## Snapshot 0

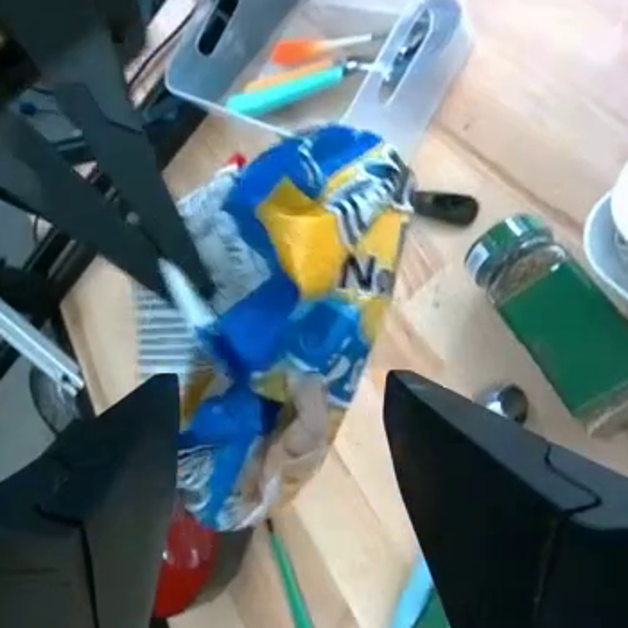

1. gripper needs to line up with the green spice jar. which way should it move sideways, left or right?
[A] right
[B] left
[A] right
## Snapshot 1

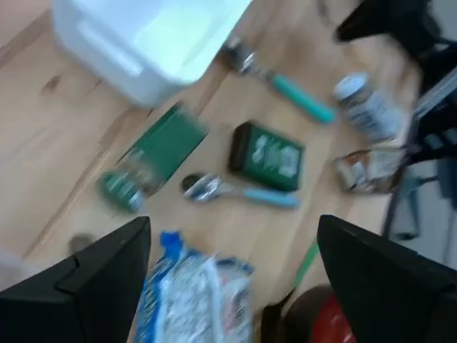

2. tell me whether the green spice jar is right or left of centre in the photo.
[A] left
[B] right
[A] left
